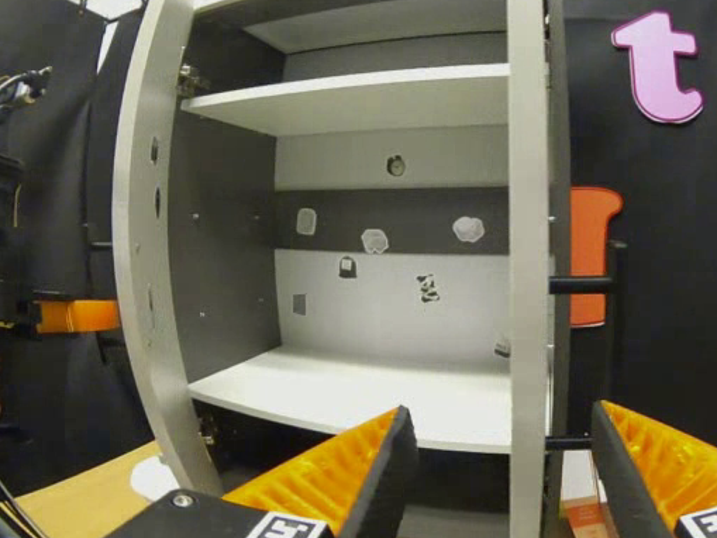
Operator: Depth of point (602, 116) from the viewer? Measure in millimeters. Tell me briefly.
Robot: The depth of point (602, 116) is 793 mm.
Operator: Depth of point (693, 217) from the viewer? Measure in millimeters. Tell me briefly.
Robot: The depth of point (693, 217) is 734 mm.
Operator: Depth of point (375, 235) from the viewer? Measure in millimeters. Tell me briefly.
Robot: The depth of point (375, 235) is 814 mm.
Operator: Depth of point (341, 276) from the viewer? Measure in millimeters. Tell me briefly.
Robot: The depth of point (341, 276) is 856 mm.
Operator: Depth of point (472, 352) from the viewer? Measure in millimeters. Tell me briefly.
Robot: The depth of point (472, 352) is 778 mm.
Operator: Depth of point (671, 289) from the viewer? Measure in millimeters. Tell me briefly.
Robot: The depth of point (671, 289) is 774 mm.
